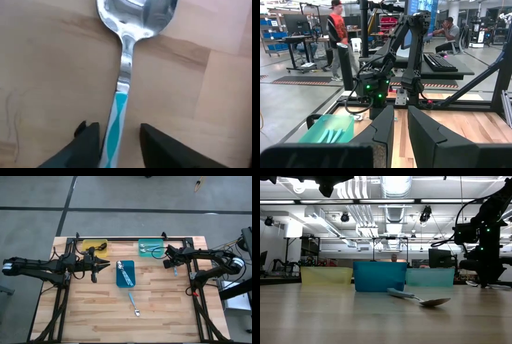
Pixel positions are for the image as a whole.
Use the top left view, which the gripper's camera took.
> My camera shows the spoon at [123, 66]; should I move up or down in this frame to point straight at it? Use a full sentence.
In the wrist camera image, pointing straight at the spoon at [123, 66] requires the gripper to move up.
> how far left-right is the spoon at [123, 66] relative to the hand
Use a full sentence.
The lateral offset of the spoon at [123, 66] from the gripper fingertips is 0.2 centimeters to the left.
